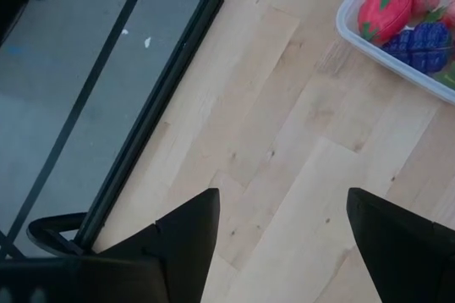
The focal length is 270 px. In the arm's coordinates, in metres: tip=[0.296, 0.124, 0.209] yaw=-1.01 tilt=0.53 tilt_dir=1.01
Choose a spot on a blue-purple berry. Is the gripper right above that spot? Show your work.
Blue-purple berry: at (421, 47)
Spot straight below the gripper: (317, 194)
Offset right in the image ~ 0.105 m
Offset up in the image ~ 0.139 m
Image right, in the arm's axes = (cos(yaw), sin(yaw)) = (cos(-1.01), sin(-1.01)) = (0.532, -0.847)
Image up, in the arm's axes = (-sin(yaw), cos(yaw)) = (0.847, 0.532)
Move = offset right * image right + offset up * image up = 0.105 * (0.532, -0.847) + 0.139 * (0.847, 0.532) = (0.174, -0.015) m
Goal = tip + move = (0.296, 0.124) + (0.174, -0.015) = (0.470, 0.109) m
Length of the move = sqrt(0.174**2 + (-0.015)**2) = 0.175 m
Lined up (within 0.02 m)? 0.175 >= 0.02, so no
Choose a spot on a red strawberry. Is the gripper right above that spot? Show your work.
Red strawberry: at (383, 17)
Spot straight below the gripper: (317, 194)
Offset right in the image ~ 0.073 m
Offset up in the image ~ 0.175 m
Image right, in the arm's axes = (cos(yaw), sin(yaw)) = (cos(-1.01), sin(-1.01)) = (0.532, -0.847)
Image up, in the arm's axes = (-sin(yaw), cos(yaw)) = (0.847, 0.532)
Move = offset right * image right + offset up * image up = 0.073 * (0.532, -0.847) + 0.175 * (0.847, 0.532) = (0.187, 0.031) m
Goal = tip + move = (0.296, 0.124) + (0.187, 0.031) = (0.483, 0.155) m
Length of the move = sqrt(0.187**2 + 0.031**2) = 0.190 m
Lined up (within 0.02 m)? 0.190 >= 0.02, so no
